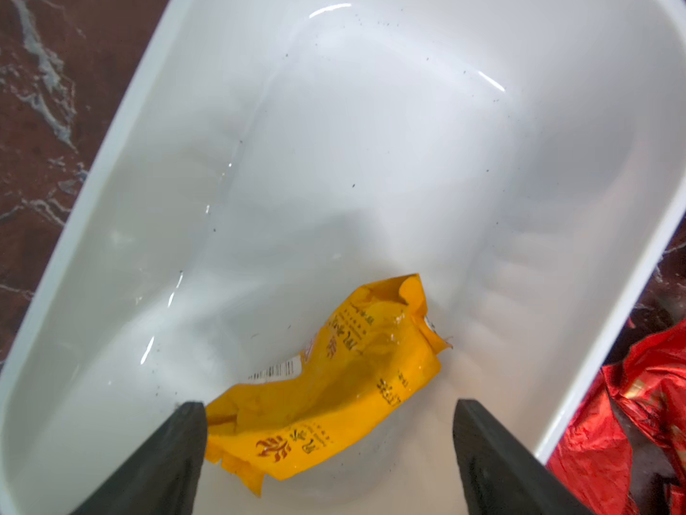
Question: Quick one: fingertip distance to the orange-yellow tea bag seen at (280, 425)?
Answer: Approximately 3.8 cm.

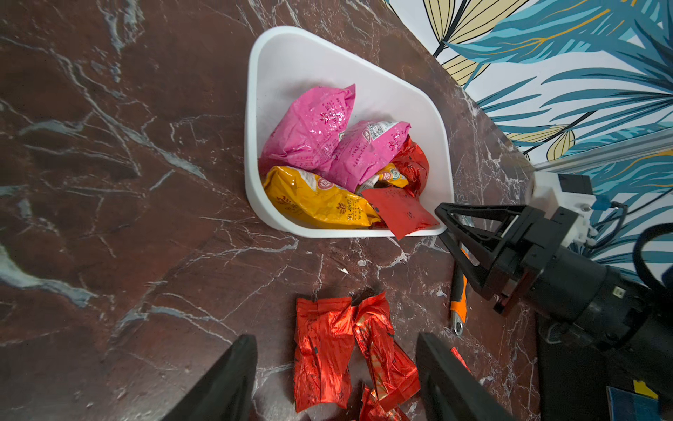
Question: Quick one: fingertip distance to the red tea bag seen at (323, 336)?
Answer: Approximately 12.8 cm.

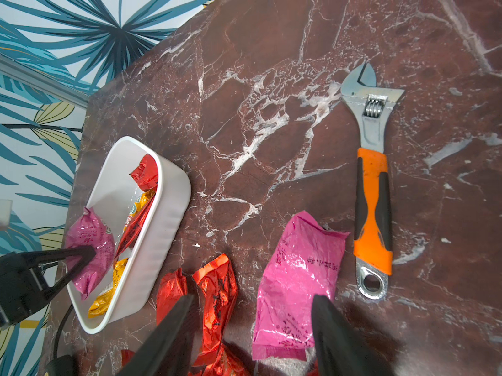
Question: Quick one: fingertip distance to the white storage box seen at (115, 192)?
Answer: Approximately 36.9 cm.

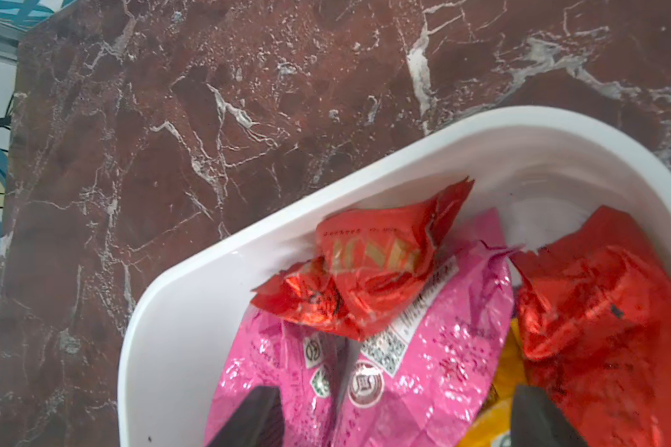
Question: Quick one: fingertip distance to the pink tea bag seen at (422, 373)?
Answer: Approximately 6.4 cm.

